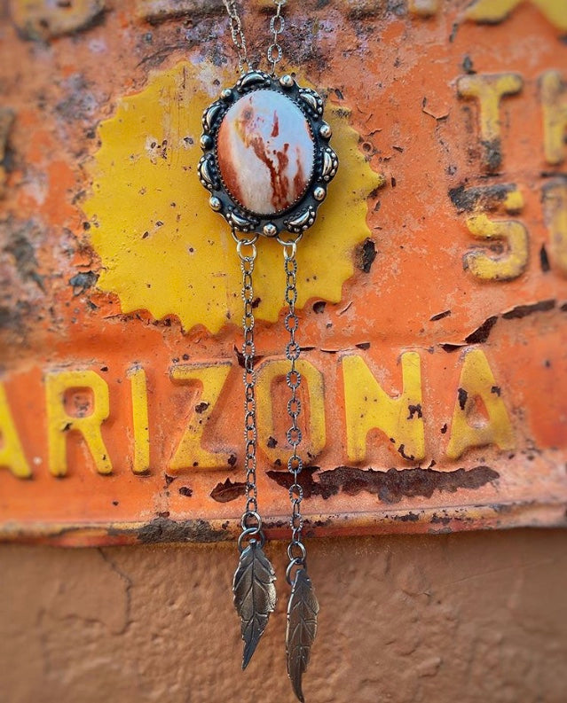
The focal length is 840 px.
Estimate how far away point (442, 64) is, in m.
0.21
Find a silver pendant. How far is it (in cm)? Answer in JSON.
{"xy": [267, 154], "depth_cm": 20.1}
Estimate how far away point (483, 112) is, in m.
0.21
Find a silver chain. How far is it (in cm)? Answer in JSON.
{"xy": [294, 407], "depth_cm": 21.1}
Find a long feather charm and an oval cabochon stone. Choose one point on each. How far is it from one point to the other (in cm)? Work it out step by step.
Long feather charm: at (300, 628), depth: about 19.7 cm
Oval cabochon stone: at (265, 152), depth: about 20.1 cm
Difference in the image plane: about 11.3 cm
Depth difference = 20.1 - 19.7 = 0.4 cm
Straight-line distance = sqrt(difference in the image plane^2 + depth difference^2) = sqrt(11.3^2 + 0.4^2) = 11.3 cm
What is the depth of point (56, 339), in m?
0.22
